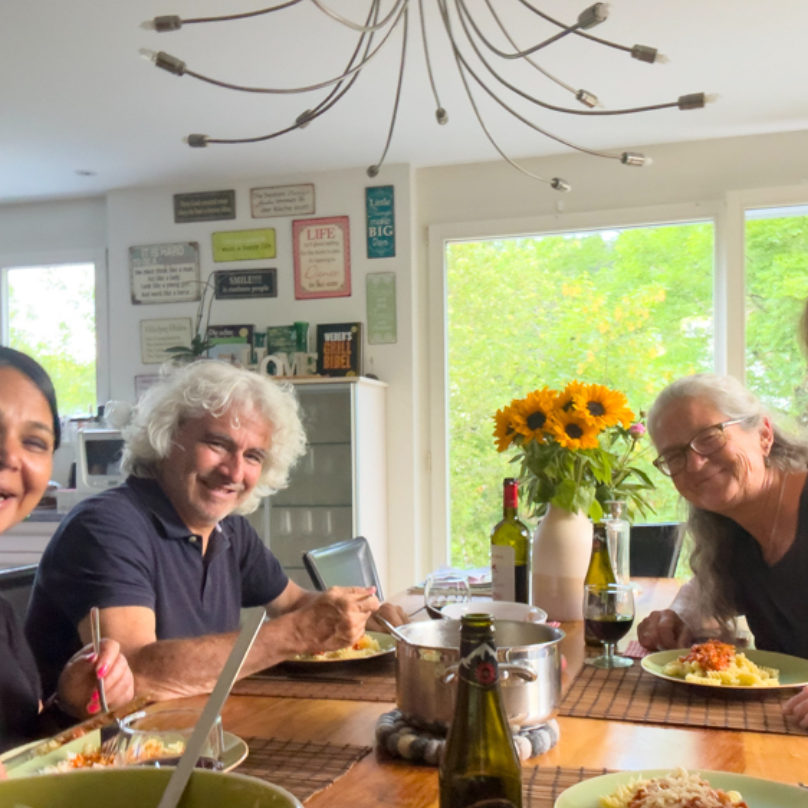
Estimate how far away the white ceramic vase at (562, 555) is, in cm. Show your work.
Edges: (566, 510), (551, 619)
Physical size ~ 24.7 cm
Apparent size = sqrt((566 - 551)**2 + (619 - 510)**2) = 110 px
Focal length ~ 930 px
Depth = focal length * physical size / apparent size = 930 * 24.7 / 110 = 208.8 cm
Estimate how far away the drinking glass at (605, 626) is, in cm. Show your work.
Edges: (608, 585), (612, 668)
Physical size ~ 15.1 cm
Apparent size = sqrt((612 - 608)**2 + (668 - 585)**2) = 83 px
Depth = focal length * physical size / apparent size = 930 * 15.1 / 83 = 169.2 cm
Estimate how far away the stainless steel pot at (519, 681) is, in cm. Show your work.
Edges: (395, 675), (562, 681)
Physical size ~ 20.6 cm
Apparent size = sqrt((562 - 395)**2 + (681 - 675)**2) = 167 px
Depth = focal length * physical size / apparent size = 930 * 20.6 / 167 = 114.7 cm
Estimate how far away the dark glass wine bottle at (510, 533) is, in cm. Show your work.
Edges: (510, 477), (510, 601)
Physical size ~ 28.6 cm
Apparent size = 601 - 477 = 124 px
Depth = focal length * physical size / apparent size = 930 * 28.6 / 124 = 214.5 cm
